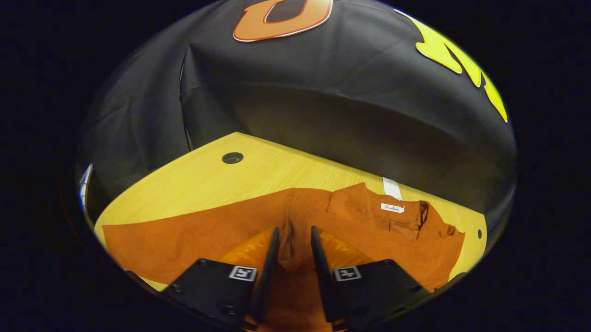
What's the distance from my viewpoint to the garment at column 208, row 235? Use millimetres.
149 mm
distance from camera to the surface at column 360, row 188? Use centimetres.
25.8 cm
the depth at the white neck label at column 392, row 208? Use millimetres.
239 mm
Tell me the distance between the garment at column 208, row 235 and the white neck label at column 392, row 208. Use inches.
12.5 in
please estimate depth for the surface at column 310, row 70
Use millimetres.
231 mm
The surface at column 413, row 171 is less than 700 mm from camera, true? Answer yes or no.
yes
